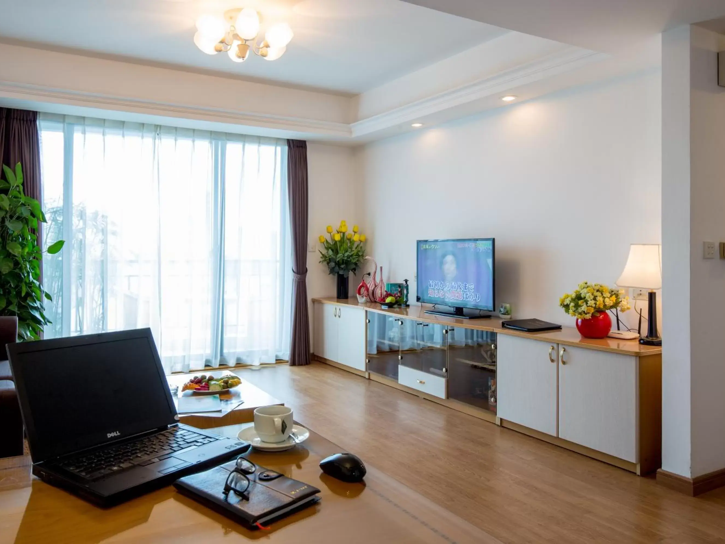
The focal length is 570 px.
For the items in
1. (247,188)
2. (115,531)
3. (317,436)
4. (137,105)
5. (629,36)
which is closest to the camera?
(115,531)

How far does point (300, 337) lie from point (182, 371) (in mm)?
1268

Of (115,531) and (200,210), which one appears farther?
(200,210)

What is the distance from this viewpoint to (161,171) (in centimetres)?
547

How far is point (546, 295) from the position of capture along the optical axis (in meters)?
4.33

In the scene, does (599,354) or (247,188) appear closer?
(599,354)

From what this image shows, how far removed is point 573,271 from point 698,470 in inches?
62.0

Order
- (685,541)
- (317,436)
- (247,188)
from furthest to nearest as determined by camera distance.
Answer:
(247,188) → (685,541) → (317,436)

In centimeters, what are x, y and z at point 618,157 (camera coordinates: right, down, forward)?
(170, -76, 383)

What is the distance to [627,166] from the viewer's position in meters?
3.78

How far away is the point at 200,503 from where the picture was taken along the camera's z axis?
1.02m

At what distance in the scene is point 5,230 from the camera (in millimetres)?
4386

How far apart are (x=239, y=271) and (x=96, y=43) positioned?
245 centimetres

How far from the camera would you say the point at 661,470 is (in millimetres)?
3032

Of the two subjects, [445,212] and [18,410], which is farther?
[445,212]

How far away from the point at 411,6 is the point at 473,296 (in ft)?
7.18

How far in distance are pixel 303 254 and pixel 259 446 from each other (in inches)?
193

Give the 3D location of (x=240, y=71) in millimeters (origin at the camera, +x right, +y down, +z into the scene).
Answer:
(-1093, -1800, 5087)

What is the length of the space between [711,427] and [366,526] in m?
2.77

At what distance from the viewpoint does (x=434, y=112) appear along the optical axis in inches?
190

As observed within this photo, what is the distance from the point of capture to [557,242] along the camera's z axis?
13.9ft

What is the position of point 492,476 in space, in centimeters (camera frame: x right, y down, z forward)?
(70, 111, 310)

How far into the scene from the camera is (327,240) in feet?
20.9
